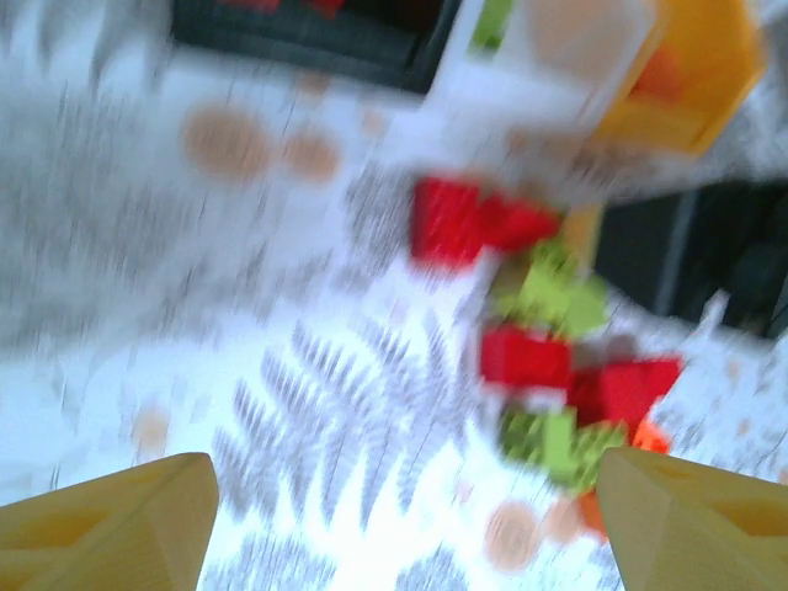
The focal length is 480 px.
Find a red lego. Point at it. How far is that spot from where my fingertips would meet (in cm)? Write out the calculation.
Where the fingertips would meet: at (407, 471), depth: about 9.4 cm
Red lego: at (518, 360), depth: about 25.5 cm
Ahead = object depth - fingertip depth = 25.5 - 9.4 = 16.1 cm
Right of the fingertips: about 6.2 cm
Down from the fingertips: about 0.0 cm
Total distance = sqrt(ahead^2 + right^2 + down^2) = sqrt(16.1^2 + 6.2^2 + 0.0^2) = 17.3 cm
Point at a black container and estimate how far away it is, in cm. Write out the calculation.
Location: (382, 42)
Edge pixels: (205, 46), (443, 46)
Apparent span = 443 - 205 = 238 px
Actual span: about 10.8 cm
Distance = focal length * actual span / apparent span = 480 * 10.8 / 238 = 21.8 cm
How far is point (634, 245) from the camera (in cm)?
19.6
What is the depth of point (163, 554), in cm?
7.5
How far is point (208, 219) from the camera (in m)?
0.21
